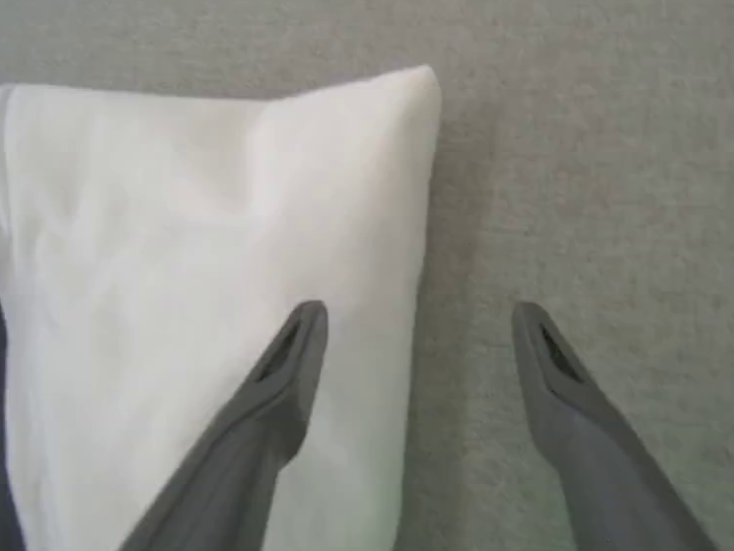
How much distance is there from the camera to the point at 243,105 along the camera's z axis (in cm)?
15.9

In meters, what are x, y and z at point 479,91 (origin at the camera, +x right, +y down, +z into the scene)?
(0.039, -0.064, 0.163)

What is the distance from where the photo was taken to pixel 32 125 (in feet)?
0.552

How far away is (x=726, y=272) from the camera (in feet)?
0.404

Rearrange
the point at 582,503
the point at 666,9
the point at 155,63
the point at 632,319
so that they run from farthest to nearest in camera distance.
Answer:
the point at 155,63 → the point at 666,9 → the point at 632,319 → the point at 582,503

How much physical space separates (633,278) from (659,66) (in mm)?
73

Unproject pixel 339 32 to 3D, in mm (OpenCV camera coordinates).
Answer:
(-11, -96, 190)

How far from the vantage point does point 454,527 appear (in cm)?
13.2

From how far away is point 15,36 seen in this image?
0.265m

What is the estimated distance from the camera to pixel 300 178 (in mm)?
138

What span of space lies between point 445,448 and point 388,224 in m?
0.065

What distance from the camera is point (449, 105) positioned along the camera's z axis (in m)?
0.165

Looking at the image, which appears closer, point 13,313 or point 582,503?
point 582,503

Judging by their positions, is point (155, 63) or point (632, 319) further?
point (155, 63)

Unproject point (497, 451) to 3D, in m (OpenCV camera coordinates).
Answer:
(0.036, 0.048, 0.133)

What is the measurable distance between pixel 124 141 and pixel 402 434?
0.403 feet

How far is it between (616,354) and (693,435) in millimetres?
27

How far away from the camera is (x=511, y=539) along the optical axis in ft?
0.415

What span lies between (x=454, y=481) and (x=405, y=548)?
0.022 m

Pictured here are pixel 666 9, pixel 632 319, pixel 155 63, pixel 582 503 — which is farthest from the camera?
pixel 155 63

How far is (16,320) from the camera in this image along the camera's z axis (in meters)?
0.163

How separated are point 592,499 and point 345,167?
0.097 metres
